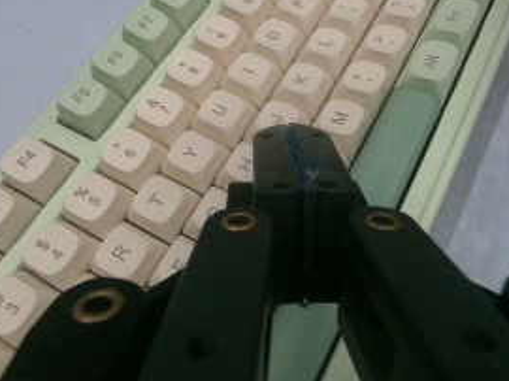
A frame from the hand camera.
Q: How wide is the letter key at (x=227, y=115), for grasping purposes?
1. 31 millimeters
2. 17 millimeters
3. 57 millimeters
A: 2
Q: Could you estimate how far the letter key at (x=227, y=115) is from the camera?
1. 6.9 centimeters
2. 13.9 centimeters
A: 2
